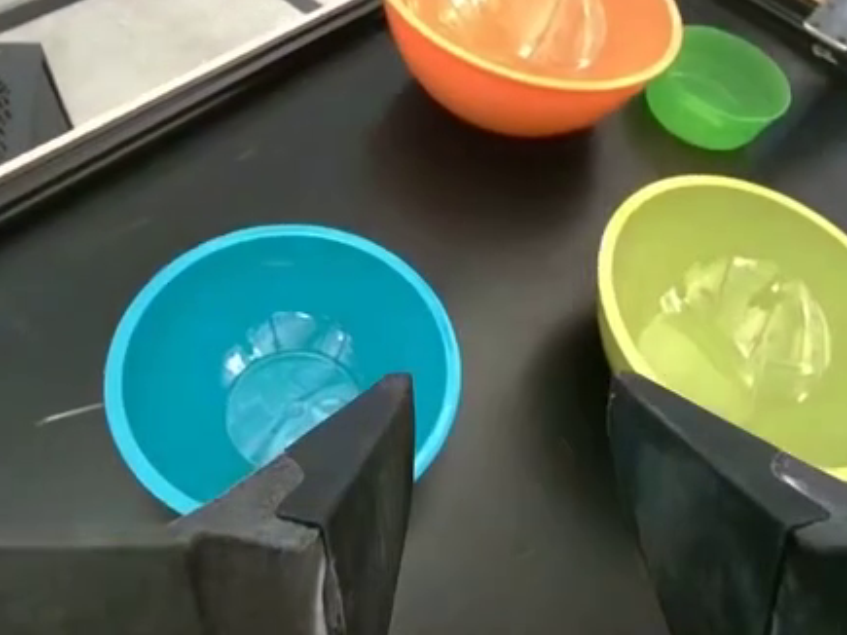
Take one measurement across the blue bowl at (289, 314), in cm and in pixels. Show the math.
Actual span ≈ 15.8 cm
Edge pixels: (104, 388), (452, 335)
Span in pixels = √((452 - 104)² + (388 - 335)²) = 352 px
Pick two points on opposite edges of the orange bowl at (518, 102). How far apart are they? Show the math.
Actual span ≈ 20.5 cm
Edge pixels: (394, 37), (680, 37)
Span in pixels = 680 - 394 = 286 px
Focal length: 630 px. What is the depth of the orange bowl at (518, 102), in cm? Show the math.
Depth = focal length · actual span / span in pixels = 630 · 20.5 / 286 = 45.2 cm
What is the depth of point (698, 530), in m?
0.075
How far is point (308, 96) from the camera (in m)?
0.498
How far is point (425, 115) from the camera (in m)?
0.514
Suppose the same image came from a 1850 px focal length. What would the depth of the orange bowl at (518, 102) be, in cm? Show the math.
Depth = focal length · actual span / span in pixels = 1850 · 20.5 / 286 = 132.6 cm
